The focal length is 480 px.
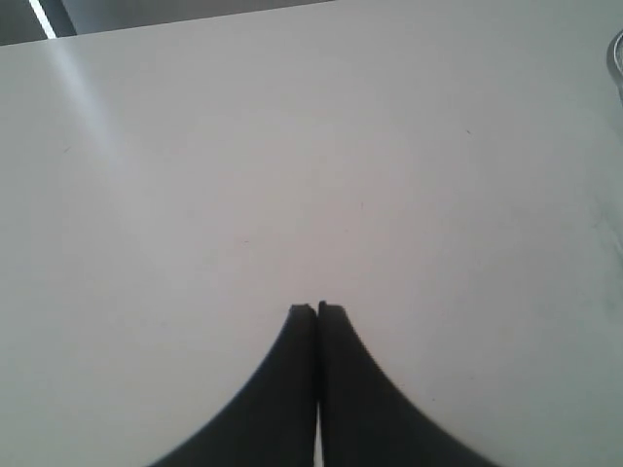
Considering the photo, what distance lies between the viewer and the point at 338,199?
34.9 centimetres

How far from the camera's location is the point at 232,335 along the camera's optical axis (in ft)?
0.88

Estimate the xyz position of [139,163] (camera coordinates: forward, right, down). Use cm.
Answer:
(41.2, -14.6, -4.1)

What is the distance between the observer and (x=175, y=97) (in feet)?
1.63

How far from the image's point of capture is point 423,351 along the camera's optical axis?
0.816 ft

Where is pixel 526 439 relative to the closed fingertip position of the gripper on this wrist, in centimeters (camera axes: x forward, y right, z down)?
(9.2, 9.3, 6.7)

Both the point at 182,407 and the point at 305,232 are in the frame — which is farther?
the point at 305,232

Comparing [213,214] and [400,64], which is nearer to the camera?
[213,214]

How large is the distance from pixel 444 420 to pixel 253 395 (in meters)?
0.17

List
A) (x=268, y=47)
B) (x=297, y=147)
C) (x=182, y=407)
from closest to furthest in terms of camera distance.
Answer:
1. (x=182, y=407)
2. (x=297, y=147)
3. (x=268, y=47)

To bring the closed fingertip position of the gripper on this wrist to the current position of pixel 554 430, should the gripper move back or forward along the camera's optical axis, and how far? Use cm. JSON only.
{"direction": "forward", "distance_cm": 9.3}

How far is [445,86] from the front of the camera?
457 millimetres

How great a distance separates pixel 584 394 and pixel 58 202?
1.224ft

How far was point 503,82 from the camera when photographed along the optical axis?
0.45m

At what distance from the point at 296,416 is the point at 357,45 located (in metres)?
0.53

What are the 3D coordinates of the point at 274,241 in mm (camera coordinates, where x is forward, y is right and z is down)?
(322, -24, 20)

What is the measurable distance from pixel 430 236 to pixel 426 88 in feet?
0.66

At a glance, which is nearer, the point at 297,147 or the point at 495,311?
the point at 495,311

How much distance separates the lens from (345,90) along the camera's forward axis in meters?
0.47

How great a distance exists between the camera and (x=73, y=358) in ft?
0.88

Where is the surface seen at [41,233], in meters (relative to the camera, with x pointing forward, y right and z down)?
(0.354, -0.197, 0.016)

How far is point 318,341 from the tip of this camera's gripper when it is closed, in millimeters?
24

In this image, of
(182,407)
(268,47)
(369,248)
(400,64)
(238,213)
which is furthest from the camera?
(268,47)

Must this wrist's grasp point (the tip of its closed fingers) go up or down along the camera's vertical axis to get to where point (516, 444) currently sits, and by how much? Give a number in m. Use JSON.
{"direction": "down", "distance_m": 0.069}

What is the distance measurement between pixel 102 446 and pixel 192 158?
0.24m

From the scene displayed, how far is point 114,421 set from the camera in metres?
0.24

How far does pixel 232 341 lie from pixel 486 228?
0.17m
